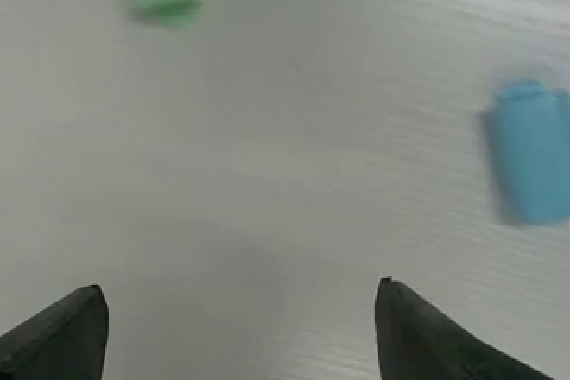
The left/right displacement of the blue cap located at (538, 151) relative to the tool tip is 9.2 cm right.
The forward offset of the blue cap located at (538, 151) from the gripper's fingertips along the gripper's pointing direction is 7.1 cm.
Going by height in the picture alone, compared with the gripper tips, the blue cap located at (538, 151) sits higher.
